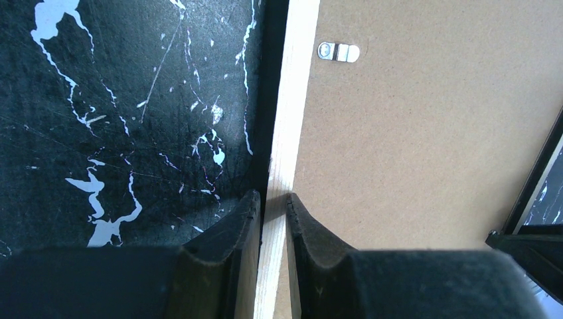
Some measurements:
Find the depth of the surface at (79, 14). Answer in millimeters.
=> 98 mm
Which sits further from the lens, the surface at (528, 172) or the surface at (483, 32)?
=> the surface at (528, 172)
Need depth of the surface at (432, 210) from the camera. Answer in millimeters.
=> 238 mm
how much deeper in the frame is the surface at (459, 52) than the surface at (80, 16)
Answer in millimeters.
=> 83 mm
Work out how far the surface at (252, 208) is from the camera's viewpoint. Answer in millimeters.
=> 115 mm
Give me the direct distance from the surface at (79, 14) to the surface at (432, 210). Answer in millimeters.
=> 260 mm
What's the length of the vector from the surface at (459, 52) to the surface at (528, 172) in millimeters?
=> 201 mm
